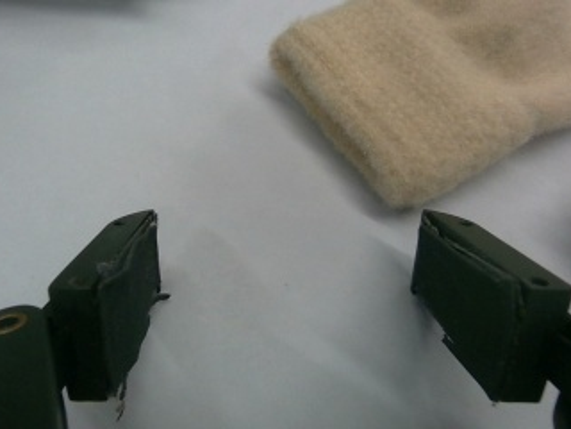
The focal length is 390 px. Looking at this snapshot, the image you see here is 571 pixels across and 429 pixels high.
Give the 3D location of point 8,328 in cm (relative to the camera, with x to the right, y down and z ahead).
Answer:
(-4.5, 1.8, 5.9)

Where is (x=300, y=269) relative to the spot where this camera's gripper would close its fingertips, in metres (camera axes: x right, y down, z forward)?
(0.005, 0.010, 0.008)

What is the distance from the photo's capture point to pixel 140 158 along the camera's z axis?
0.134 meters

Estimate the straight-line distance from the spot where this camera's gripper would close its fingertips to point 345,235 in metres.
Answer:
0.025

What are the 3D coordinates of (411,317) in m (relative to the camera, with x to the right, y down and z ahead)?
(0.037, 0.030, 0.118)

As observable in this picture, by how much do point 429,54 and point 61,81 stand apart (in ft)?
0.452

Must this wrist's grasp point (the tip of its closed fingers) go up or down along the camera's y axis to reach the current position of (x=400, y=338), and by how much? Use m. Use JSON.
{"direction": "down", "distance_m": 0.029}

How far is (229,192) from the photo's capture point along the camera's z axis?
131 mm

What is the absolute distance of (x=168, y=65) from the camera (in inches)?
6.17

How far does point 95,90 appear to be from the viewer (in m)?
0.147

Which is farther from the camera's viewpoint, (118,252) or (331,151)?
(331,151)

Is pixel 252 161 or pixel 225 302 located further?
pixel 252 161

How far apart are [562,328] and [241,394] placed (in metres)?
0.073

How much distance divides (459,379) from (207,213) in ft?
0.288

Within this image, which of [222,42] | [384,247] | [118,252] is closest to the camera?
[118,252]

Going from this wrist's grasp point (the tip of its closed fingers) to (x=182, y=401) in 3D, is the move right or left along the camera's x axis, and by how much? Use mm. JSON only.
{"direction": "left", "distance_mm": 27}

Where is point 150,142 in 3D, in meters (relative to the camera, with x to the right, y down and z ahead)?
(-0.049, -0.026, 0.138)

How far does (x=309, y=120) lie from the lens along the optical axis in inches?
5.82

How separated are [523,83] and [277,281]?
10.7 cm

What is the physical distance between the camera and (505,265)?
72mm

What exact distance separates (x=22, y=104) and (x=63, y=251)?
6.8 centimetres

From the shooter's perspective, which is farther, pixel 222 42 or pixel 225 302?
pixel 222 42

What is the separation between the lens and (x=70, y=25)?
16.4 cm

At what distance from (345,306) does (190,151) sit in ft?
0.247

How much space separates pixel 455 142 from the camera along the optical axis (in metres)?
0.123

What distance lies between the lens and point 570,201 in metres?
0.142

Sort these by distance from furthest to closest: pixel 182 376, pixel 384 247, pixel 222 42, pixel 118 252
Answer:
pixel 222 42
pixel 384 247
pixel 182 376
pixel 118 252
